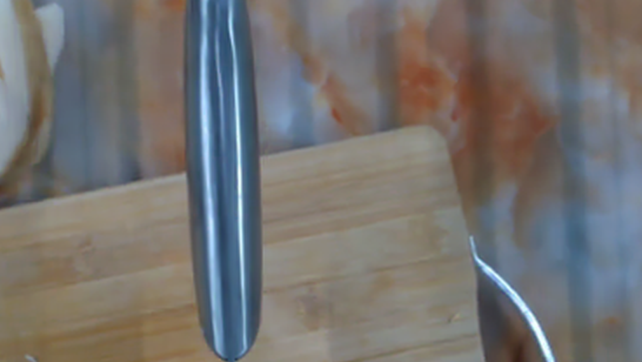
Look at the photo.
The estimated depth of the spot at (608,352) from the camera is 36.3 centimetres.
The photo places the spot at (54,319) at a depth of 32.9 centimetres.
Of the spot at (232,79) and the spot at (101,185), the one in front from the camera's view is the spot at (232,79).
The z-distance from the camera to the spot at (461,13) is 37.6 centimetres.
The direct distance between the spot at (101,185) and the spot at (232,79) works out to 21.0 centimetres.
Between the spot at (608,352) and the spot at (54,319), the distance is 24.6 centimetres.
From where the picture was taken, the spot at (541,4) is about 37.9 centimetres away.
